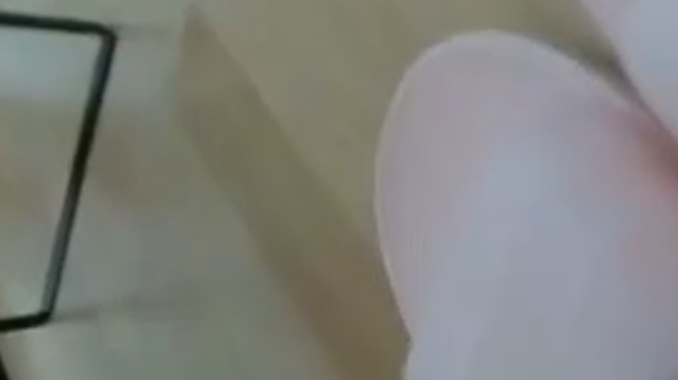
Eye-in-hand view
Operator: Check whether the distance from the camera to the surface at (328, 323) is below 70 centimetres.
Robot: Yes.
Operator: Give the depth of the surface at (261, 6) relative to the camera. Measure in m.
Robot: Looks like 0.316 metres.
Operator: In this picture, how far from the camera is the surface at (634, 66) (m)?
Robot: 0.146 metres from the camera.
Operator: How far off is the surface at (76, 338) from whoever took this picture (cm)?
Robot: Depth: 47.7 centimetres.
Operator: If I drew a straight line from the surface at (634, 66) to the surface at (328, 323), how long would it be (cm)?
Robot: The distance is about 17.4 centimetres.
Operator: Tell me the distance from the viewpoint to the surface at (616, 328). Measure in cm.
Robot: Roughly 14.4 centimetres.
